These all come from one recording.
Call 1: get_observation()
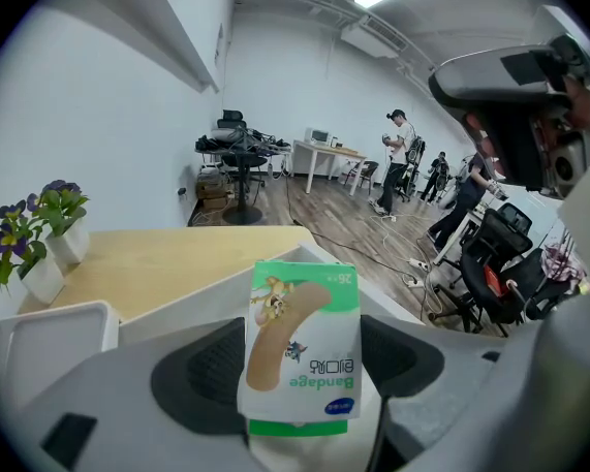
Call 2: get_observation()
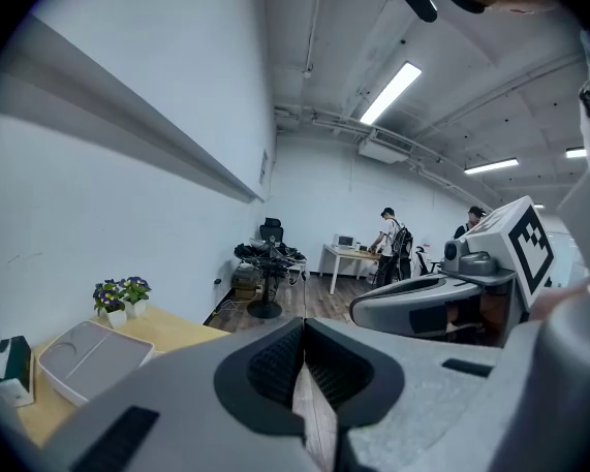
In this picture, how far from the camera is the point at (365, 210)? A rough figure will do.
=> Around 3.2 meters.
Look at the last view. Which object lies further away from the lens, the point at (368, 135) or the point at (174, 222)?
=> The point at (368, 135) is farther.
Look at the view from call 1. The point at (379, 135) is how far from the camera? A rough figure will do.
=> 3.0 meters.
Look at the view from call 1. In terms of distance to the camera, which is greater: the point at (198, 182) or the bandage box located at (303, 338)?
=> The point at (198, 182) is deeper.
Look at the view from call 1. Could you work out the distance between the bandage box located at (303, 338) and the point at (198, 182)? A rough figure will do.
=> Roughly 1.9 meters.
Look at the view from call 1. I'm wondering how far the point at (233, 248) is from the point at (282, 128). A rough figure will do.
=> Estimated: 2.9 meters.
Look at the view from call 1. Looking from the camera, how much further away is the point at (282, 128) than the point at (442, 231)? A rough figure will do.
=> Just about 0.8 meters.
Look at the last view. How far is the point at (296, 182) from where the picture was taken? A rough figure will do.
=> That's 3.1 meters.
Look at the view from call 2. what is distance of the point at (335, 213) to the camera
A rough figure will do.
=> About 3.2 meters from the camera.
